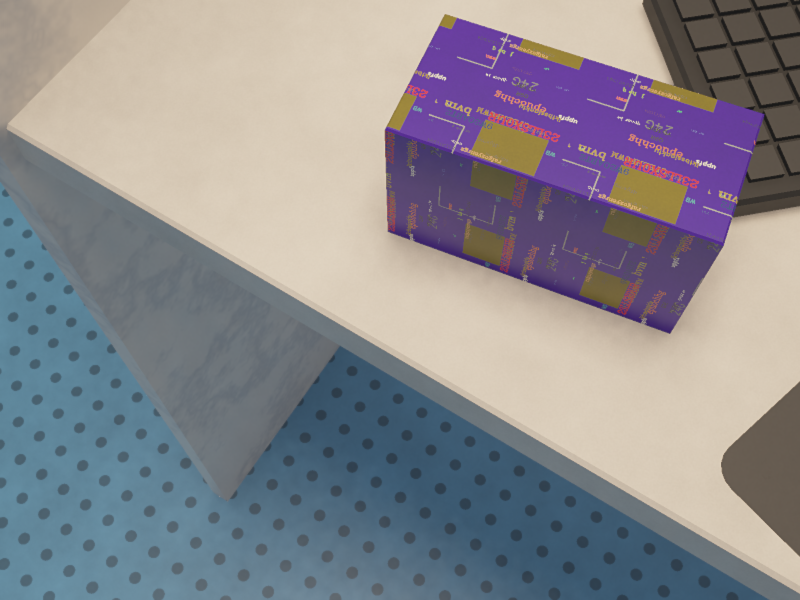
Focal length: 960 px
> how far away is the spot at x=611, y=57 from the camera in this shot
47.8 centimeters
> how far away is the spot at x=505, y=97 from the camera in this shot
37.0 centimeters
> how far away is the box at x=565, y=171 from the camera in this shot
35.5 centimeters
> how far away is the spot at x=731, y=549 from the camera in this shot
37.2 centimeters
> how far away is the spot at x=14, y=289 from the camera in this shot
119.0 centimeters
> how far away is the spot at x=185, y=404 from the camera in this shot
82.7 centimeters
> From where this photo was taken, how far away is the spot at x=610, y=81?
37.3 centimeters
